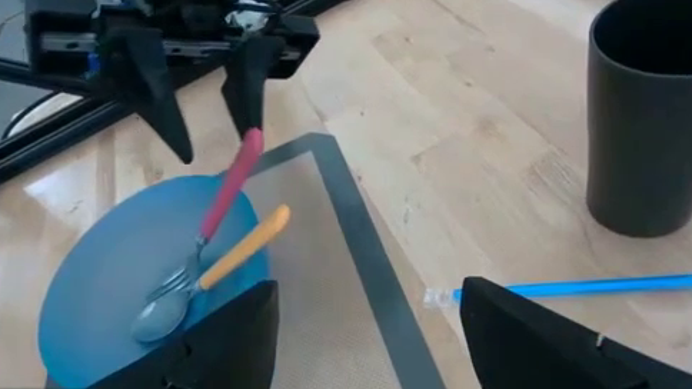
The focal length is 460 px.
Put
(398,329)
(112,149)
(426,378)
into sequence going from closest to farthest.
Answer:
1. (426,378)
2. (398,329)
3. (112,149)

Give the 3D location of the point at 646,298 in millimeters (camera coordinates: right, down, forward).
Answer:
(173, 60, 270)

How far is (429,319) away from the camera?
30.0 centimetres

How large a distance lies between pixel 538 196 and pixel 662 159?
10.2cm

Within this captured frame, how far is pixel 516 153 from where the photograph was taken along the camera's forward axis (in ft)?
1.21

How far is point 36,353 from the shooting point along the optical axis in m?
0.38

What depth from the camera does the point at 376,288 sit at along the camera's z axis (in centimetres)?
32.7

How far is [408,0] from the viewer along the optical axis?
22.40 inches

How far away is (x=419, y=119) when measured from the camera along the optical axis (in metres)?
0.43

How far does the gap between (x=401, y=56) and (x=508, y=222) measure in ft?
0.79

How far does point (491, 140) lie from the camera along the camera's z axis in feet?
1.26

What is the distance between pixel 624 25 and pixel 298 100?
1.053 feet

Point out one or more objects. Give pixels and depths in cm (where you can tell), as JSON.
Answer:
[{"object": "pink-handled utensil", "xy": [229, 193]}, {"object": "orange-handled utensil", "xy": [246, 249], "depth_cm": 28.2}]

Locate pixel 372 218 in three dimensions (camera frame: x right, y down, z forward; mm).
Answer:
(20, 19, 369)

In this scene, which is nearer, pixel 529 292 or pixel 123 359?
pixel 529 292

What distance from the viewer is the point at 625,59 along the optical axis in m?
0.26

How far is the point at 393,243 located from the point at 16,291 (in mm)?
386

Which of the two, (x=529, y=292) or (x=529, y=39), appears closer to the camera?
(x=529, y=292)
